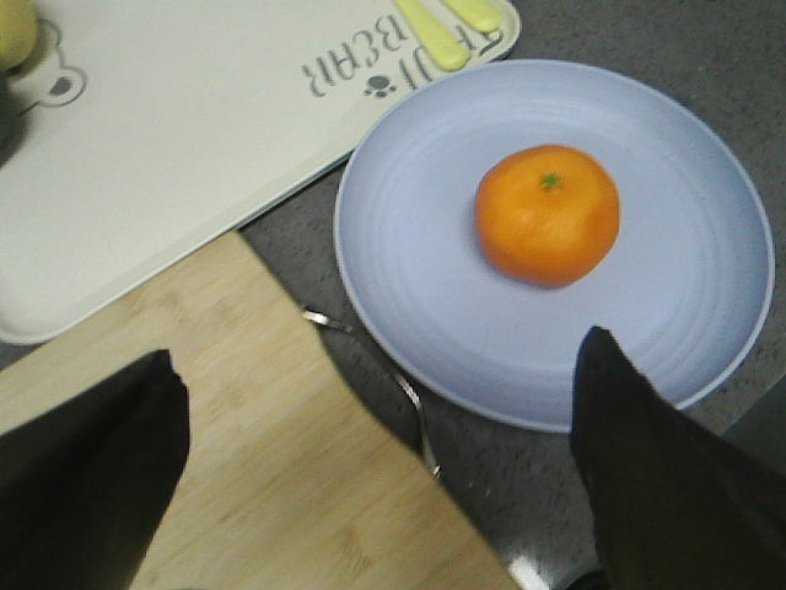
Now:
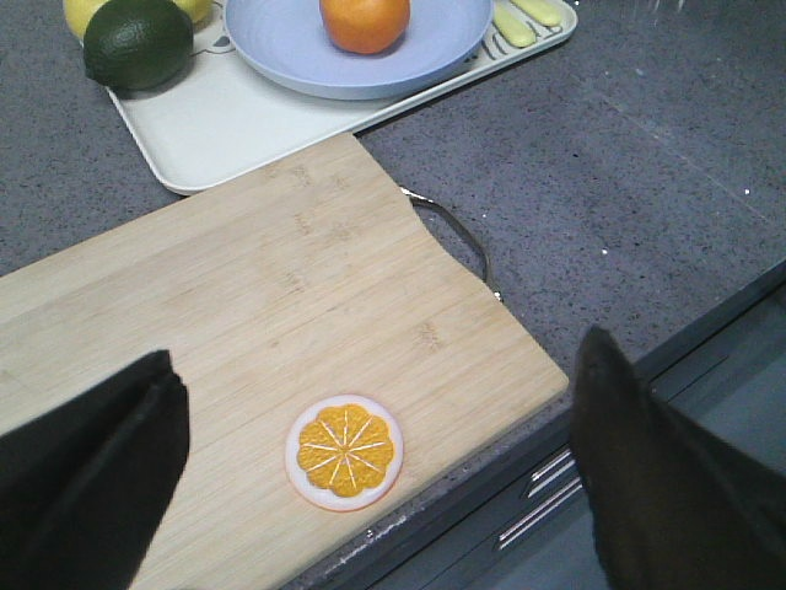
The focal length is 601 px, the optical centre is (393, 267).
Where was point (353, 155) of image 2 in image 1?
[240, 270]
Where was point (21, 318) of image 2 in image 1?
out of view
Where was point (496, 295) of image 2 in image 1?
[436, 473]
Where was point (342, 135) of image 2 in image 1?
[223, 238]
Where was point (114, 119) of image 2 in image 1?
out of view
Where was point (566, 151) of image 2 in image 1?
hidden
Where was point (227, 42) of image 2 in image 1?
[68, 87]
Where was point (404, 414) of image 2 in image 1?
out of view
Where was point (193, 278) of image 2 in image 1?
hidden
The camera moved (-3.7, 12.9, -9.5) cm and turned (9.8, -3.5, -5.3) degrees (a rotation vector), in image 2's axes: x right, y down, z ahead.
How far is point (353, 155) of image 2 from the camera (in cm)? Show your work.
Match in image 1: (240, 270)
Lens distortion: small
Without the rotation = (240, 270) rotated by (-9.8, 3.5, 5.3) degrees = (272, 360)
Disparity in y = 360 - 155 = 205 px
Pixels from centre = 360 - 267 = 93 px
Depth = (focal length × move down - pixels from centre × move ahead) / disparity = (601 × 12.9 - 93 × (-9.5)) / 205 = (7752.9 - (-883.5)) / 205 = 8636.4 / 205 = 42.1 cm
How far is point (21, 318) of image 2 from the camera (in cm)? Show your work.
Match in image 1: out of view, so can't triangulate
Depth by eye ≈ 34.9 cm
